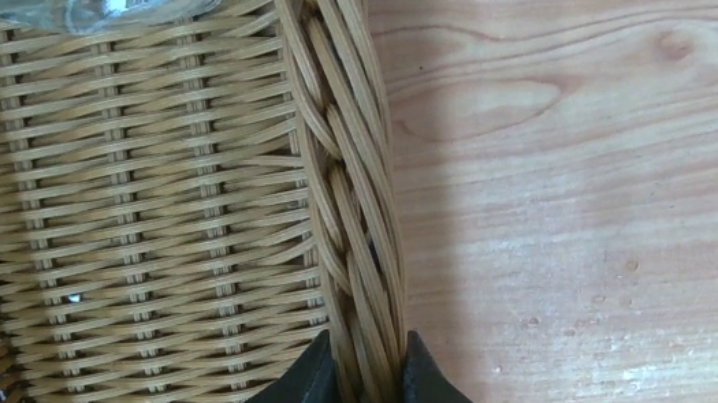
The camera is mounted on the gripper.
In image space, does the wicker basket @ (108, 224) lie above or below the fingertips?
above

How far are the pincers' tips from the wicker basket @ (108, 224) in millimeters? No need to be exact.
86 millimetres

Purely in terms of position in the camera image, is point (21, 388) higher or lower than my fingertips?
lower

